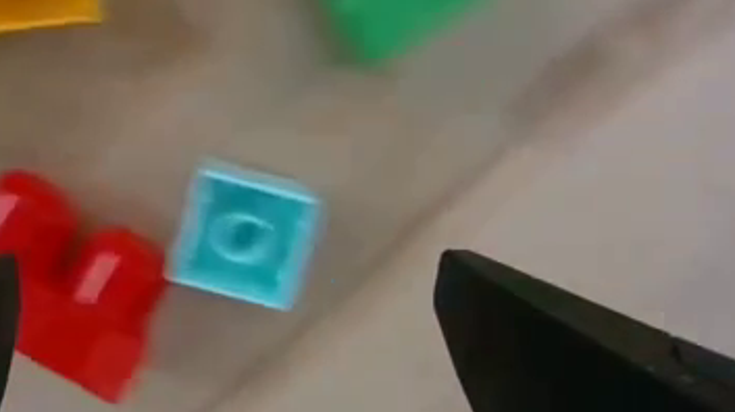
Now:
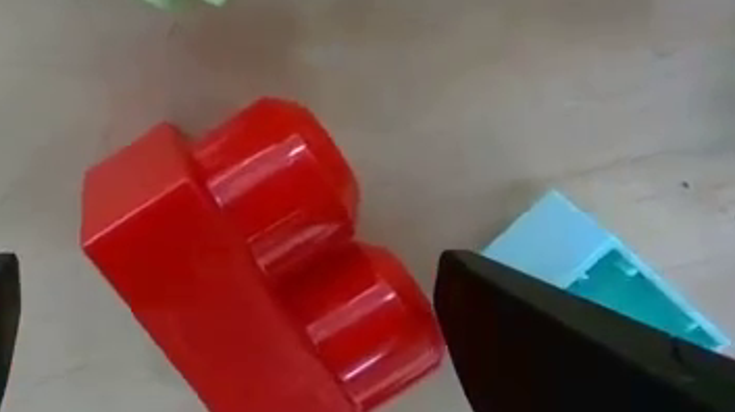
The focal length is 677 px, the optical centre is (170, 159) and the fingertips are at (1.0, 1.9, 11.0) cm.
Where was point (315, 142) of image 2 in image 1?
[25, 190]
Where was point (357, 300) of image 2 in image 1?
[95, 269]
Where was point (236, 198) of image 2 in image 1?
out of view
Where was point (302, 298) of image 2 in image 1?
[65, 280]
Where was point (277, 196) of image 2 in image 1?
[14, 228]
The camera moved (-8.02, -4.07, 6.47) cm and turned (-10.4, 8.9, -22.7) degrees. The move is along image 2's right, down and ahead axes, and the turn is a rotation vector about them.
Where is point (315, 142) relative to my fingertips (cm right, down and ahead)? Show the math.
Same point in image 1: (25, 190)
Lens distortion: small
With the camera's turn undone = (25, 190) rotated by (10.4, -8.9, 22.7) degrees = (-66, -16)
Disparity in x = -66 - 315 = -381 px
Pixels from centre = -66 - 170 = -236 px
Depth = (focal length * move right - pixels from centre * move ahead) / disparity = (677 * (-8.02) - (-236) * 6.47) / (-381) = (-5429.54 - (-1526.92)) / (-381) = -3902.62 / (-381) = 10.2 cm
Right of the camera = (x - centre x) * depth / focal length = (315 - 170) * 10.2 / 677 = 2.2 cm
Down from the camera = (y - centre y) * depth / focal length = (142 - 159) * 10.2 / 677 = -0.3 cm
From the fingertips = (right, down, depth) - fingertips = (2.2, -0.3, 10.2) - (1.0, 1.9, 11.0) = (1.2, -2.2, -0.8) cm
Between the fingers? no
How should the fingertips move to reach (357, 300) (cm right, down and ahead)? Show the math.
Same point in image 1: (95, 269)
Lens distortion: small
With the camera's turn undone = (95, 269) rotated by (10.4, -8.9, 22.7) degrees = (-24, 90)
Disparity in x = -24 - 357 = -381 px
Pixels from centre = -24 - 170 = -194 px
Depth = (focal length * move right - pixels from centre * move ahead) / disparity = (677 * (-8.02) - (-194) * 6.47) / (-381) = (-5429.54 - (-1255.18)) / (-381) = -4174.36 / (-381) = 11.0 cm
Right of the camera = (x - centre x) * depth / focal length = (357 - 170) * 11.0 / 677 = 3.0 cm
Down from the camera = (y - centre y) * depth / focal length = (300 - 159) * 11.0 / 677 = 2.3 cm
From the fingertips = (right, down, depth) - fingertips = (3.0, 2.3, 11.0) - (1.0, 1.9, 11.0) = (2.0, 0.4, 0.0) cm
Between the fingers? maybe
